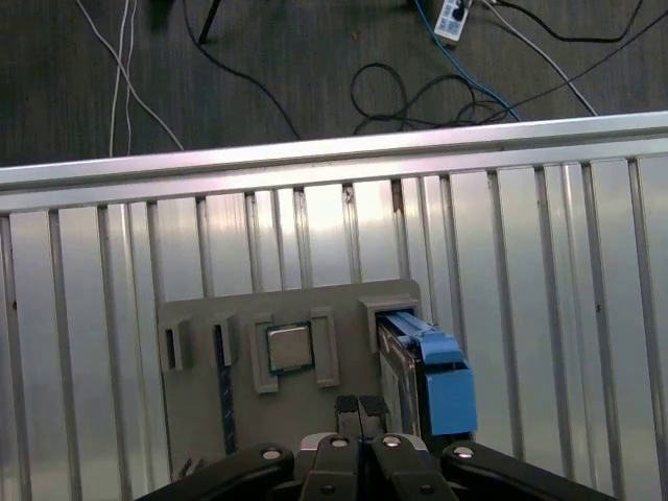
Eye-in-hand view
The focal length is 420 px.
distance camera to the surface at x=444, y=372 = 0.178 m.
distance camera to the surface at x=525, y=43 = 1.206 m.
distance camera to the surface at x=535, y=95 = 1.204 m.
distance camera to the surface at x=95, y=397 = 0.332 m.
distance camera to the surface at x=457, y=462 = 0.108 m.
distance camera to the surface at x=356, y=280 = 0.341 m.
